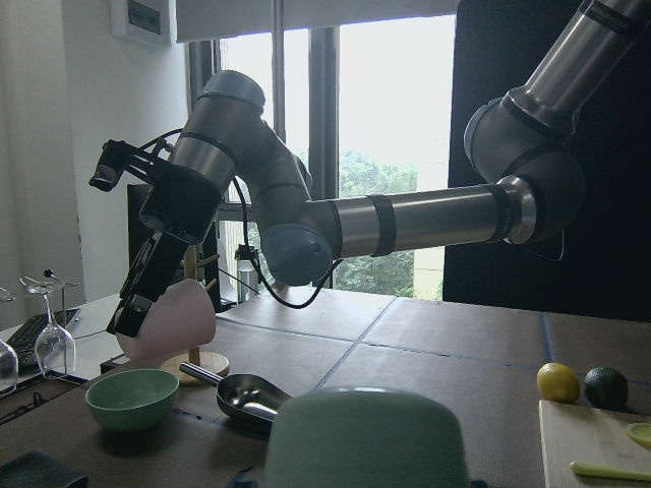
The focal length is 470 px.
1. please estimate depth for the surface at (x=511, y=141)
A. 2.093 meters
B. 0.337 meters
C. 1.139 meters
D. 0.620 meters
D.
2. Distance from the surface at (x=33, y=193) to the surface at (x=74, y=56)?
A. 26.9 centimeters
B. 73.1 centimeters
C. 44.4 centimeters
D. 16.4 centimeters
B.
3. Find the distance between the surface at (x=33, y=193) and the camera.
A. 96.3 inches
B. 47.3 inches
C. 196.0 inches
A.
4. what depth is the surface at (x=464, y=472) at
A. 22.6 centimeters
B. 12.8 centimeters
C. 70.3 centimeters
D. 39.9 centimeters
B.
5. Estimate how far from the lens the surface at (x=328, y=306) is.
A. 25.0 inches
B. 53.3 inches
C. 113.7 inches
B.
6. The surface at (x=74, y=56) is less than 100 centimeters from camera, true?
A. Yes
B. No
B.
